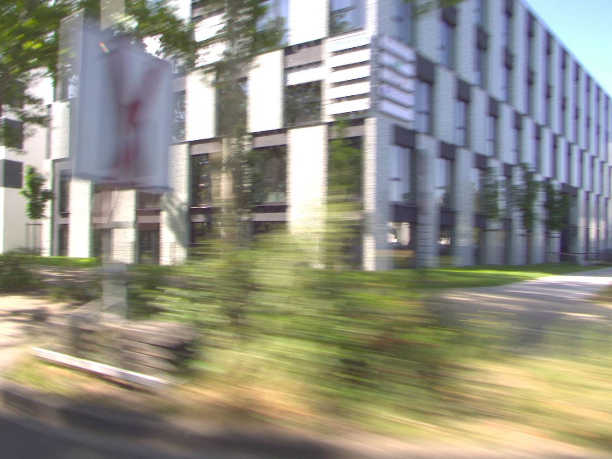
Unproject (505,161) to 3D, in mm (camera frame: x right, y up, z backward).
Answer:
(13135, 4299, -26569)

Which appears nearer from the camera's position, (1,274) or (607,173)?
(1,274)

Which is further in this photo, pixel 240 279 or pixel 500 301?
pixel 500 301

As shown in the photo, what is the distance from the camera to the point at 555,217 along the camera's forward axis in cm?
2351

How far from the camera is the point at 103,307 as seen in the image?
7037 mm

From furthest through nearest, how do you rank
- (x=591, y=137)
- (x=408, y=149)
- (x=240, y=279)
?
(x=591, y=137)
(x=408, y=149)
(x=240, y=279)

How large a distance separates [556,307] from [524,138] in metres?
24.6

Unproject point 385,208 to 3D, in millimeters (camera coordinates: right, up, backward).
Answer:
(3466, 896, -17502)

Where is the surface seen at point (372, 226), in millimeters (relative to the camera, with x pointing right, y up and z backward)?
(2823, 132, -16894)

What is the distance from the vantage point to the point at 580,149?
39.1 m

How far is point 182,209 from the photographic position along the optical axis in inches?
842

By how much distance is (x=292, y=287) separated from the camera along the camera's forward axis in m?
4.21

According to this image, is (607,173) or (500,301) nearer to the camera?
(500,301)

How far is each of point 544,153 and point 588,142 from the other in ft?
48.1

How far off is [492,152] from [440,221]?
8881 mm

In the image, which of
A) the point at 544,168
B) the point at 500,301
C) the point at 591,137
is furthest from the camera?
the point at 591,137

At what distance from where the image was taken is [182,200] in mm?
21406

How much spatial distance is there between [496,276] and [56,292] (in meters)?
13.5

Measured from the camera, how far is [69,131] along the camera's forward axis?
150 inches

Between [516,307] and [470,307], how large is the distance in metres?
0.94

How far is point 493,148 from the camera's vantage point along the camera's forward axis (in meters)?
26.6

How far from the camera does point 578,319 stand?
711cm

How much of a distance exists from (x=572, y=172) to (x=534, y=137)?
1021cm
